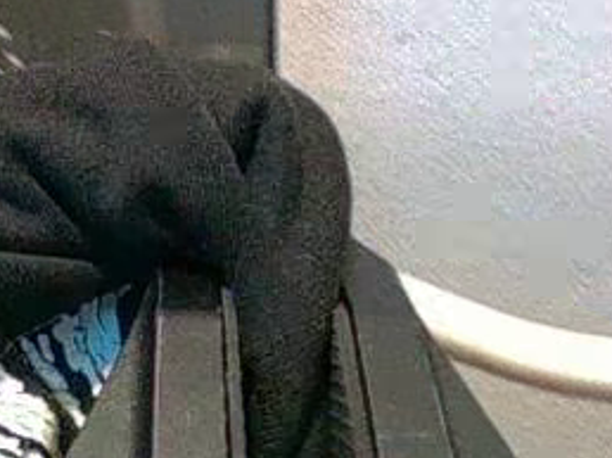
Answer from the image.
Point 475,93 and point 69,126: which of them is farther from the lens?
1. point 475,93
2. point 69,126
Answer:
1
Now find how far point 601,105 is from point 247,361.
1. 76.0 in
2. 26.1 in
3. 15.3 in
4. 44.5 in
Answer:
3
Guess how far point 487,88 is from the lens.
1. 28.4 in
2. 45.8 in
3. 73.9 in
4. 17.6 in
Answer:
4
Along the viewing direction, how far away is point 601,105?
1. 39.2 in
2. 17.6 in
3. 58.5 in
4. 26.2 in
Answer:
2
